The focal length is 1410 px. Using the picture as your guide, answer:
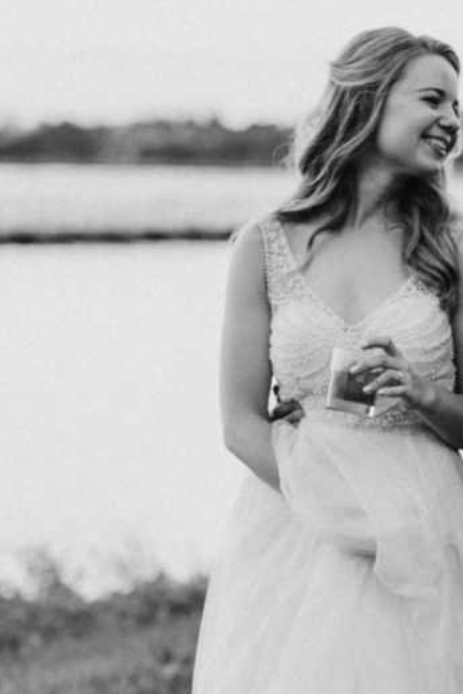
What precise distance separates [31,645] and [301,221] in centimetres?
426

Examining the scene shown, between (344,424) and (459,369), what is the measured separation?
0.33 metres

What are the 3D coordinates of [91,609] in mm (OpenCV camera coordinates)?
(-799, 1493, 8017)

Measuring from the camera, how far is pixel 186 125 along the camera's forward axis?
3336 centimetres

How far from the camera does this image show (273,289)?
12.0 feet

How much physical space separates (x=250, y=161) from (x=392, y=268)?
30366mm

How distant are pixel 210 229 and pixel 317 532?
2574 centimetres

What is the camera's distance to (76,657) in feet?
23.1

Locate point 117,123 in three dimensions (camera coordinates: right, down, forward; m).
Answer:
(-2.60, -5.10, 33.42)

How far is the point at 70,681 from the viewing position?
6337 mm

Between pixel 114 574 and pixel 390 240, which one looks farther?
pixel 114 574

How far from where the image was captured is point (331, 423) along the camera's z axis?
3578mm

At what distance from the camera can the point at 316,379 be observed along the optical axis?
141 inches

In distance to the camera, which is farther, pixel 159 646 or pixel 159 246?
pixel 159 246

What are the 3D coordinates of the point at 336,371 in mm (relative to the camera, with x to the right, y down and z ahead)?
(242, 55, 3248)

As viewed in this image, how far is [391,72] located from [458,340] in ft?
2.25

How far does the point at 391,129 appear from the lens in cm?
358

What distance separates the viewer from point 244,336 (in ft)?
12.0

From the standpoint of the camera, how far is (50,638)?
7.59m

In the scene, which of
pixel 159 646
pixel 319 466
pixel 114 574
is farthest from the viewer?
pixel 114 574

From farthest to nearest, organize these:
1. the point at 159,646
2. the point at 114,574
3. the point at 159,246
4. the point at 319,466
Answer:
the point at 159,246
the point at 114,574
the point at 159,646
the point at 319,466

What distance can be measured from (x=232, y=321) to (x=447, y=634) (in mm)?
980
